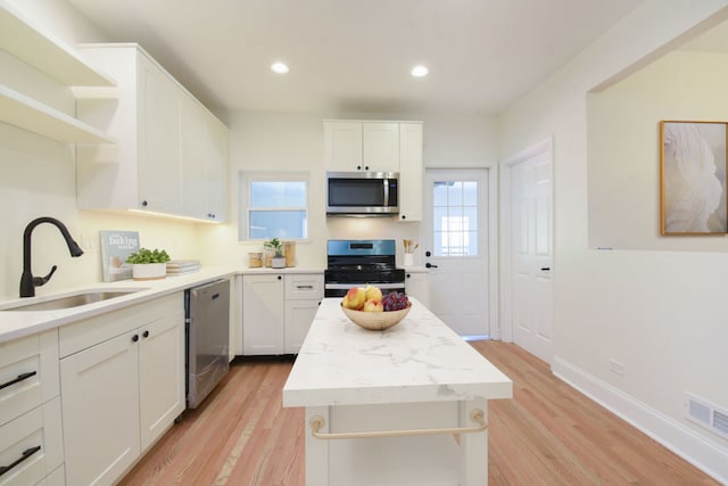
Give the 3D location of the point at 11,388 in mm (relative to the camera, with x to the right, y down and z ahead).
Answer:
(-1110, 459, 924)

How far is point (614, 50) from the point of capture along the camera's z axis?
1980 mm

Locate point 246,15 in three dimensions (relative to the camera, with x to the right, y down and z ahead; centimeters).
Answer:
(-75, -145, 187)

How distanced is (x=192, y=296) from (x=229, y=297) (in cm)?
63

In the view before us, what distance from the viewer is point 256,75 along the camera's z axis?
2545 mm

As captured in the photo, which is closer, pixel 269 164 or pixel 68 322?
pixel 68 322

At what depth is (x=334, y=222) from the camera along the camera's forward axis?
10.9 ft

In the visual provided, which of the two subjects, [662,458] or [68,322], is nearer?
[68,322]

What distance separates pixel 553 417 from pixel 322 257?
2.42 metres

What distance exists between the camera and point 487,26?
1977 mm

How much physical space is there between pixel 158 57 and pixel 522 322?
413 cm

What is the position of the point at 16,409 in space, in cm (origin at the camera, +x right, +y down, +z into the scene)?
(-110, 53, 93)

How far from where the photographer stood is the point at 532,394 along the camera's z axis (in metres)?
2.21

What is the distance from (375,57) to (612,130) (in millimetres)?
1893

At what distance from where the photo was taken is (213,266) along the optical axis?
10.3 feet

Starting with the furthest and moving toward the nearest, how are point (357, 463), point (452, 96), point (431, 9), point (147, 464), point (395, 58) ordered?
1. point (452, 96)
2. point (395, 58)
3. point (431, 9)
4. point (147, 464)
5. point (357, 463)

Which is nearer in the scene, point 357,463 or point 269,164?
point 357,463

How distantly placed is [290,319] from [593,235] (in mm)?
2636

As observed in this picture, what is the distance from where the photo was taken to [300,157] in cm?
328

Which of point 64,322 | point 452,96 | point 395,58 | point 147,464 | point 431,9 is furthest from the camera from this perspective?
point 452,96

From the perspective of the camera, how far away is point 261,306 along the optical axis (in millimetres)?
2801

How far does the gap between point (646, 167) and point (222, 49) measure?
3314mm

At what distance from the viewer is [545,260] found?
2.79 m
